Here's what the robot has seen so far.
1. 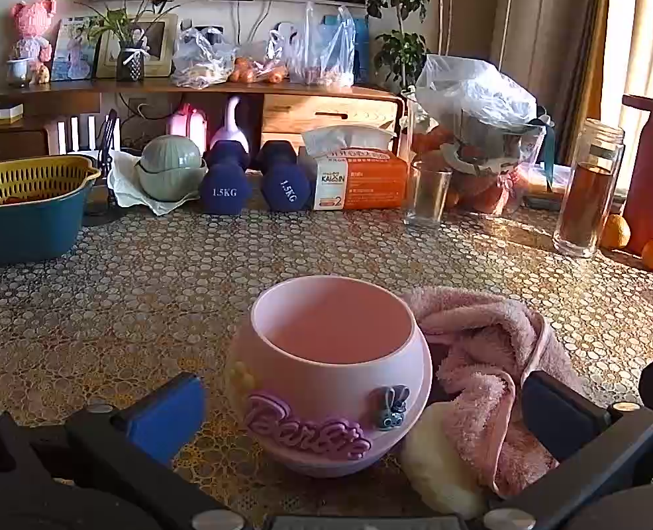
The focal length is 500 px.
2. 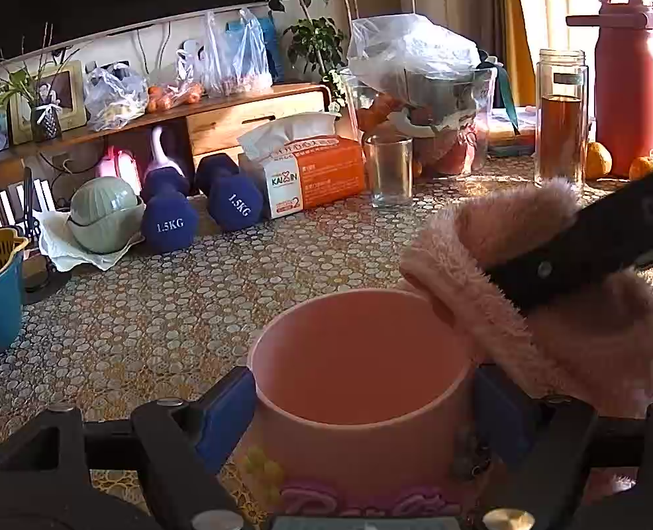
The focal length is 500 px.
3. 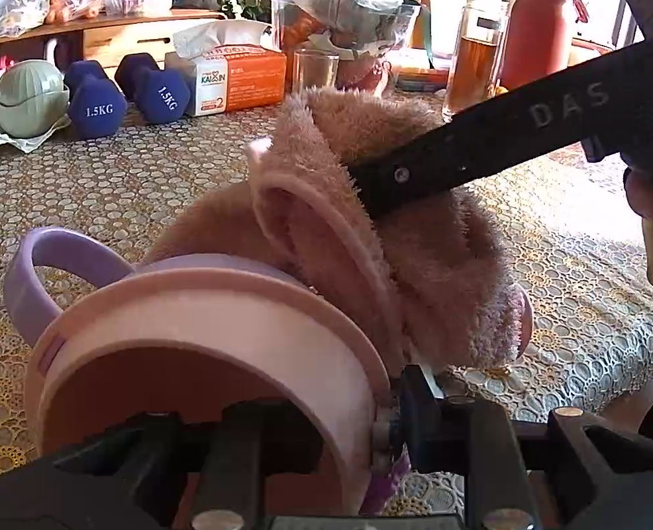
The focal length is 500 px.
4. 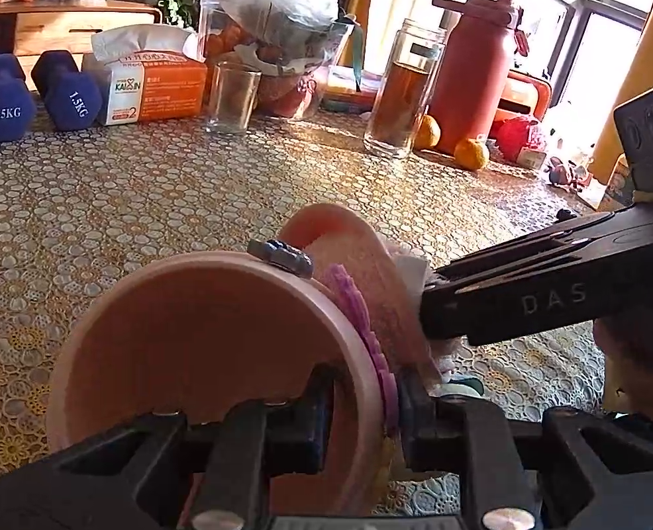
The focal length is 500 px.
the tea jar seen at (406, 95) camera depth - 58 centimetres.
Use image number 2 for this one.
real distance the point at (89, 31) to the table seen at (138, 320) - 167 centimetres.
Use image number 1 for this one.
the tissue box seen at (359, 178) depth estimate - 63 centimetres.
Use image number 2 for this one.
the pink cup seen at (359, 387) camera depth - 20 centimetres.
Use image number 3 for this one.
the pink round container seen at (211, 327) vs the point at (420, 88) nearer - The pink round container seen at (211, 327).
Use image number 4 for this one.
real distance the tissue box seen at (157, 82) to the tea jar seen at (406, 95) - 30 centimetres.
